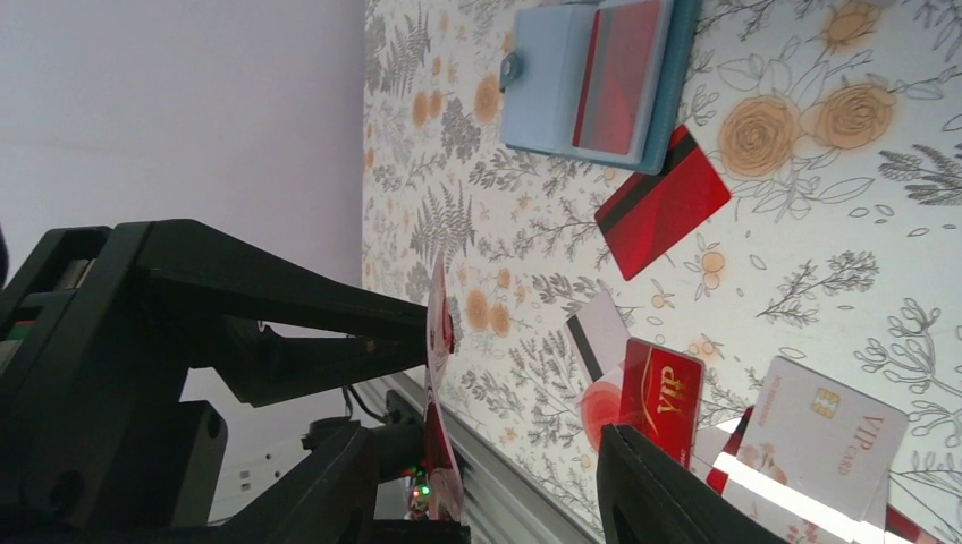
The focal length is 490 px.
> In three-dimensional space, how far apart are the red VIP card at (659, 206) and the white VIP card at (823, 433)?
It's about 14.0 centimeters.
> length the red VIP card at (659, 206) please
close to 8.1 centimeters
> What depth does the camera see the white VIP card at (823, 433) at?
That's 21.5 centimeters.
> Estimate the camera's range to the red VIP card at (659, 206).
Approximately 28.6 centimeters.
